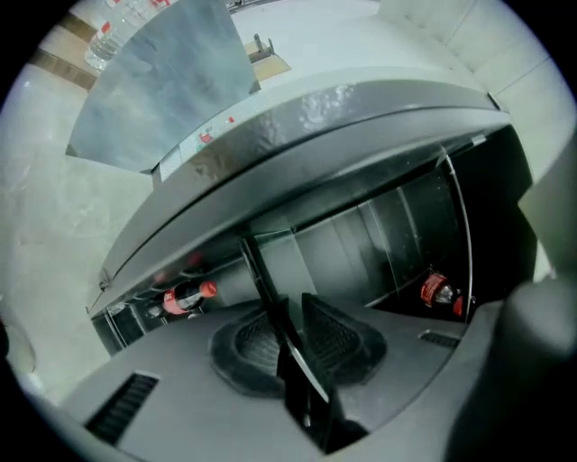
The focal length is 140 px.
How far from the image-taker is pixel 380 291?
0.326m

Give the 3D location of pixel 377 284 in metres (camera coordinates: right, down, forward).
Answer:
(0.241, 0.152, 0.328)

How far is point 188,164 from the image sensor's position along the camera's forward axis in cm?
4.3

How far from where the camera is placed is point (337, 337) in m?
0.061

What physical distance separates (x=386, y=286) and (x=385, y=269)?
5.2 centimetres

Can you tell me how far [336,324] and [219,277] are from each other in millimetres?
427

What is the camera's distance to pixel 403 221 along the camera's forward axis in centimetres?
31.7

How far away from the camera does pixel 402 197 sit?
31.4 cm

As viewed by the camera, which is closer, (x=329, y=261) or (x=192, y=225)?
(x=192, y=225)

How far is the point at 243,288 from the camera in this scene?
0.384 meters

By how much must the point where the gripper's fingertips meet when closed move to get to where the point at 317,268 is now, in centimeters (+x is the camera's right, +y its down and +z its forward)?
(6.3, 4.7, 23.7)

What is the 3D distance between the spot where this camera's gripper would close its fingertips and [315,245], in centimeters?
24.3

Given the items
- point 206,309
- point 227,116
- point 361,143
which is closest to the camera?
point 361,143

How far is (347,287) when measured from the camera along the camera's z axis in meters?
0.339

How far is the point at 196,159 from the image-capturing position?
0.043 metres

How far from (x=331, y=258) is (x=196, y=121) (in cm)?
83.3

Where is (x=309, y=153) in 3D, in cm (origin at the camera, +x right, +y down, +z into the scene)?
(0.7, -2.7, 4.5)

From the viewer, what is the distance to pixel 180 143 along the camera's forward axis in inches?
21.03

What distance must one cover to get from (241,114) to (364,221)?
70.7cm

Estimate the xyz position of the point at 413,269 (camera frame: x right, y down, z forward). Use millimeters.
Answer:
(357, 114, 310)

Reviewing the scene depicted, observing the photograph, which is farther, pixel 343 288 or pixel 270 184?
pixel 343 288

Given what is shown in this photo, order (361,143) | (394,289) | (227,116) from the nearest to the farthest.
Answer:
1. (361,143)
2. (394,289)
3. (227,116)

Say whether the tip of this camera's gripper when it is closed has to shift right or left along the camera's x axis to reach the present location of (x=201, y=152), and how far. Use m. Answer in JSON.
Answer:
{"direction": "left", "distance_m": 0.042}

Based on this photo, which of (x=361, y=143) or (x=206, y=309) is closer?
(x=361, y=143)

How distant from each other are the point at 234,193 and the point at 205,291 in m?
0.254

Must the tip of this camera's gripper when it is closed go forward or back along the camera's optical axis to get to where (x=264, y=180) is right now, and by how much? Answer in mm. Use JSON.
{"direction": "back", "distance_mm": 63}

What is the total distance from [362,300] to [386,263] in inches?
4.91
